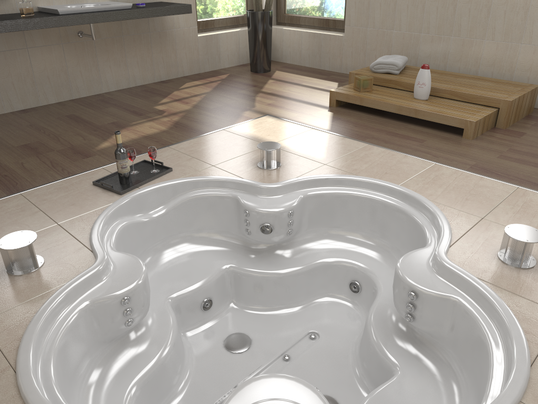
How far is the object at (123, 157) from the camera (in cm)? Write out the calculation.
Endpoints: (117, 130), (126, 184)
Actual span ≈ 30.7 cm
Span in pixels = √((126 − 117)² + (184 − 130)²) = 55 px
Focal length ≈ 470 px
Distance from the camera = focal length × actual span ÷ span in pixels = 470 × 30.7 ÷ 55 = 262.3 cm
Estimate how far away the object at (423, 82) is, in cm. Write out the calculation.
Endpoints: (426, 64), (420, 99)
Actual span ≈ 28.7 cm
Span in pixels = √((426 − 420)² + (99 − 64)²) = 36 px
Distance from the camera = focal length × actual span ÷ span in pixels = 470 × 28.7 ÷ 36 = 374.7 cm
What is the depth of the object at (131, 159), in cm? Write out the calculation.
Endpoints: (130, 147), (135, 174)
Actual span ≈ 16.4 cm
Span in pixels = √((135 − 130)² + (174 − 147)²) = 27 px
Distance from the camera = focal length × actual span ÷ span in pixels = 470 × 16.4 ÷ 27 = 285.5 cm
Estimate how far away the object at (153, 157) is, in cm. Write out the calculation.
Endpoints: (151, 146), (155, 173)
Actual span ≈ 16.4 cm
Span in pixels = √((155 − 151)² + (173 − 146)²) = 27 px
Distance from the camera = focal length × actual span ÷ span in pixels = 470 × 16.4 ÷ 27 = 285.5 cm
